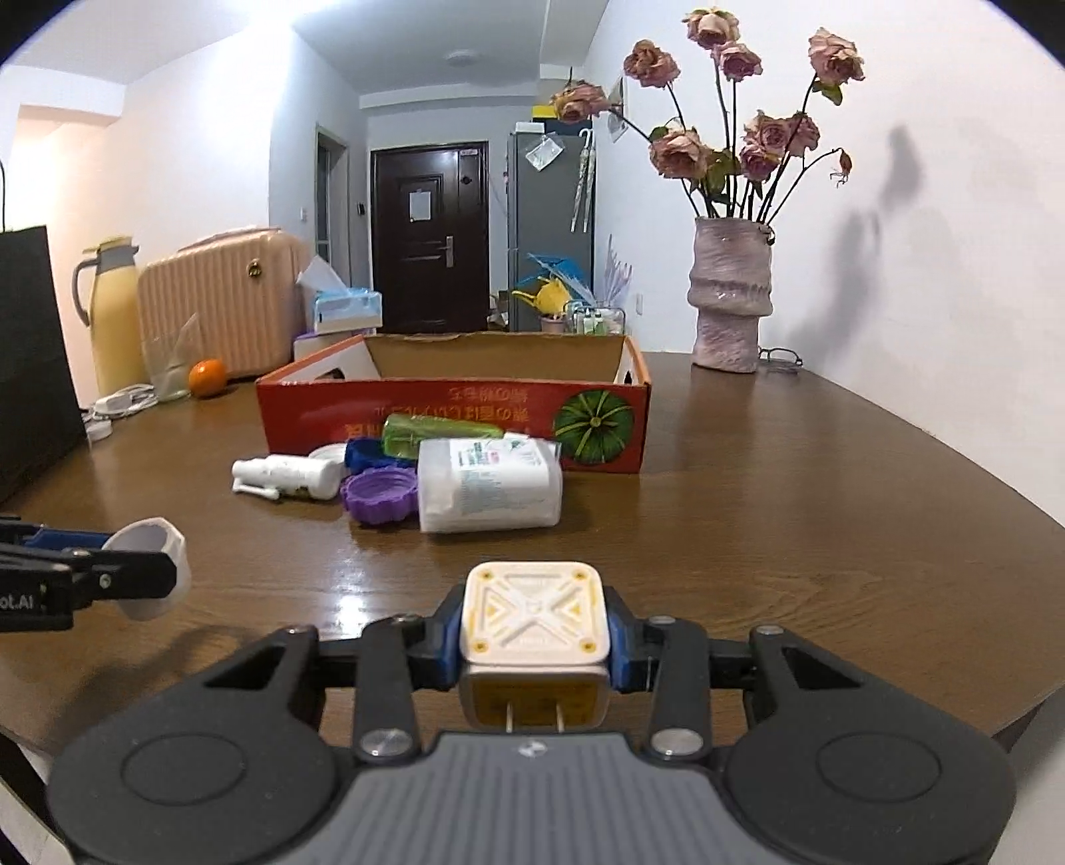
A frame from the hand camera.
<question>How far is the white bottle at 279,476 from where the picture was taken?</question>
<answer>0.326 meters</answer>
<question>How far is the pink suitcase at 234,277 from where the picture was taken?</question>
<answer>0.614 meters</answer>
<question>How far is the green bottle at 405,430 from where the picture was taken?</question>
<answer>0.346 meters</answer>
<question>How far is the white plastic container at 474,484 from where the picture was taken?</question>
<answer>0.275 meters</answer>
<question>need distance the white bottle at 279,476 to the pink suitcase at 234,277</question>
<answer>0.505 meters</answer>
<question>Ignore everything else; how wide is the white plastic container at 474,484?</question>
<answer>0.082 meters</answer>
